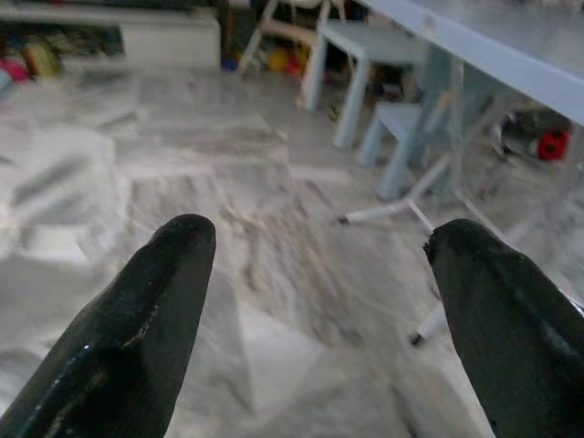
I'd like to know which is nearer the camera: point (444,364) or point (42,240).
point (444,364)
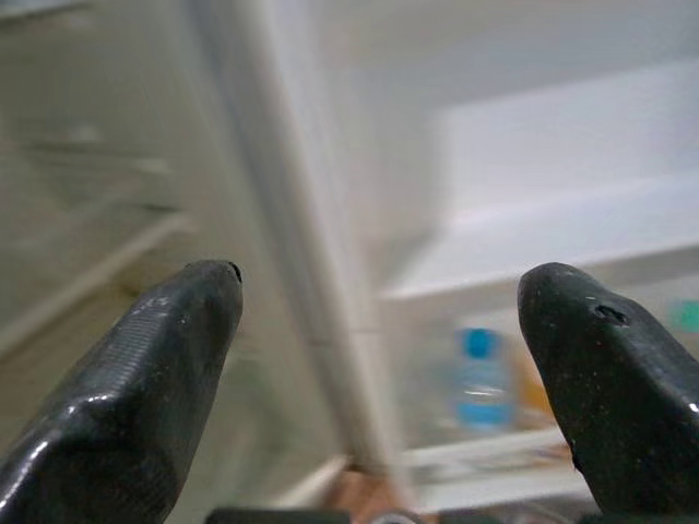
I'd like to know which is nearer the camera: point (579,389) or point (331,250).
point (579,389)
